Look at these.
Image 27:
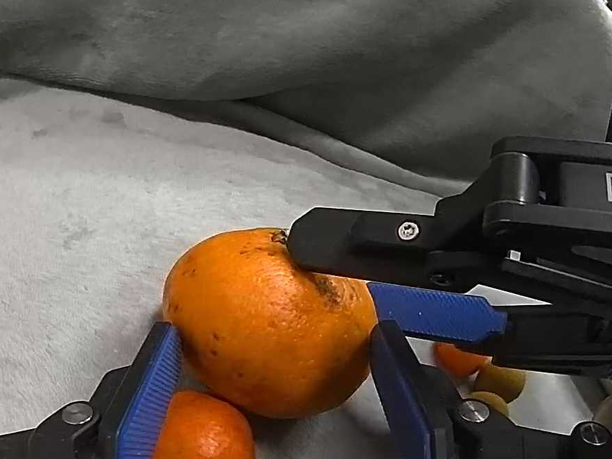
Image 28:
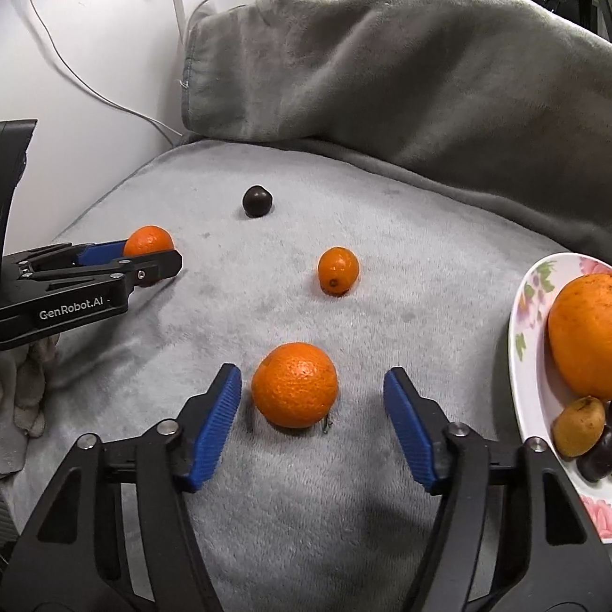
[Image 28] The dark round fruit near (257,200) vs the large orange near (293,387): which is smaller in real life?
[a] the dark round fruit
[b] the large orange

[a] the dark round fruit

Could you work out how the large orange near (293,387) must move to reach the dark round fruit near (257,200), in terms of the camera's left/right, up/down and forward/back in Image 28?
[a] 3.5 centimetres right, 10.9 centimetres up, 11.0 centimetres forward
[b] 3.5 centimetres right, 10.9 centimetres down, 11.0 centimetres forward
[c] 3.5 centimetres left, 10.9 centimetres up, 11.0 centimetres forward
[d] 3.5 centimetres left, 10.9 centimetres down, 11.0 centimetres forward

[c] 3.5 centimetres left, 10.9 centimetres up, 11.0 centimetres forward

